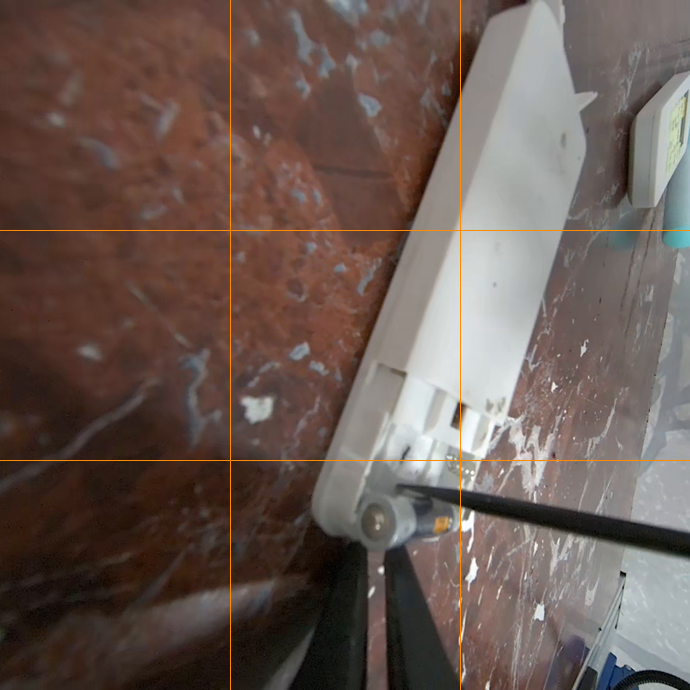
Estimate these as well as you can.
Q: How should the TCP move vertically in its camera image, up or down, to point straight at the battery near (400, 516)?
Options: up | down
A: up
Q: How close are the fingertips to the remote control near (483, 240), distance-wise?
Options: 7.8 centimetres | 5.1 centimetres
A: 7.8 centimetres
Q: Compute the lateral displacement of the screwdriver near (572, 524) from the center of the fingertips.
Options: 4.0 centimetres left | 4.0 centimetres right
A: 4.0 centimetres right
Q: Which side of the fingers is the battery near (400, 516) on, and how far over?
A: 0.5 centimetres right
